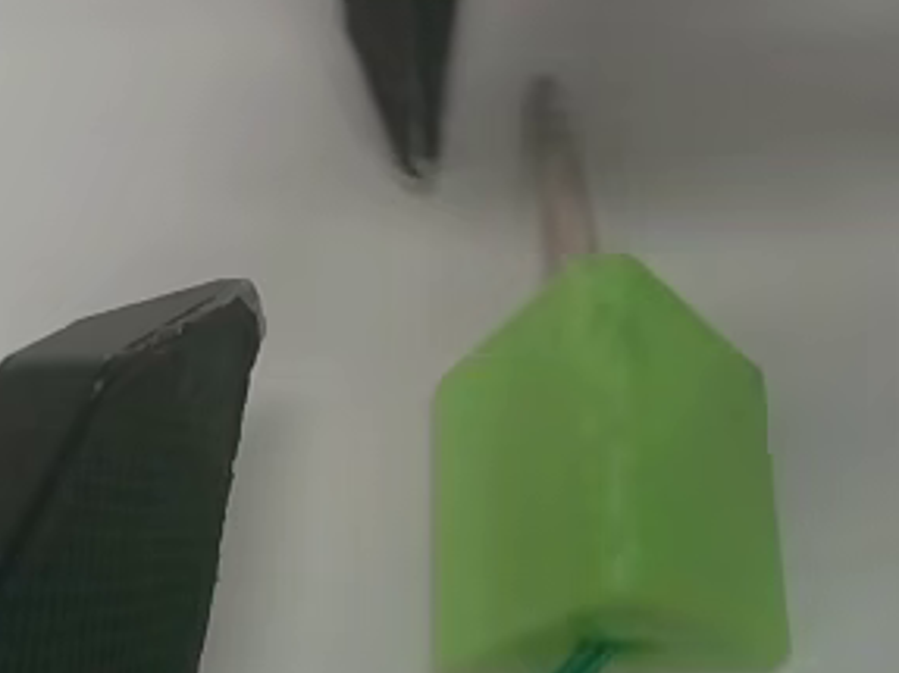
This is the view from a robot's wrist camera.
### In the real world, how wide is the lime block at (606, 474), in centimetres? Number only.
3.0

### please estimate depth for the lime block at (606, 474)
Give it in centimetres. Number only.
9.0

